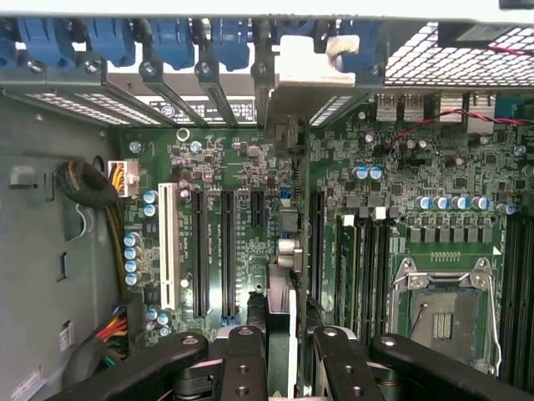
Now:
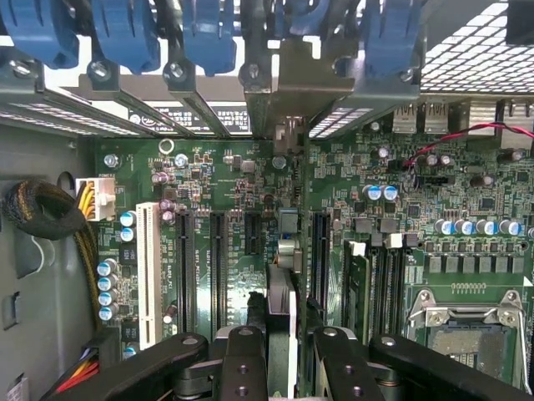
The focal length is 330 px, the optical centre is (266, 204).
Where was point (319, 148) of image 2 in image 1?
[314, 135]
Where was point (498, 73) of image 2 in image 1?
[456, 68]
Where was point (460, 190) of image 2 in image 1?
[437, 171]
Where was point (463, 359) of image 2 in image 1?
[441, 319]
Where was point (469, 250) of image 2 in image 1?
[445, 223]
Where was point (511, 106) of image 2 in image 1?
[474, 97]
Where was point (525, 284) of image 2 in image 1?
[494, 253]
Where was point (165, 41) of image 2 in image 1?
[197, 46]
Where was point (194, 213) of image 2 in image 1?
[207, 192]
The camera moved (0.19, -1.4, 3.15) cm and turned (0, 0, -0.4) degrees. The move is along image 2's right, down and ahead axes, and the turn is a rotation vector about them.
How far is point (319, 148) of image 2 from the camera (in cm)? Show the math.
In image 1: (314, 135)
Lens distortion: small
Corrected for the turn = (314, 135) rotated by (0, 0, 0.4) degrees = (314, 135)
Disparity in y = 135 - 148 = -13 px
Pixels from centre = 135 - 204 = -69 px
Depth = (focal length * move down - pixels from centre * move ahead) / disparity = (330 * (-1.4) - (-69) * 3.15) / (-13) = (-462 - (-217.35)) / (-13) = -244.65 / (-13) = 18.8 cm
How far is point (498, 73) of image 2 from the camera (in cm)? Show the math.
In image 1: (456, 68)
Lens distortion: small
Corrected for the turn = (456, 68) rotated by (0, 0, 0.4) degrees = (457, 69)
Disparity in x = 457 - 498 = -41 px
Pixels from centre = 457 - 266 = 191 px
Depth = (focal length * move right - pixels from centre * move ahead) / disparity = (330 * 0.19 - 191 * 3.15) / (-41) = (62.7 - 601.65) / (-41) = -538.95 / (-41) = 13.1 cm
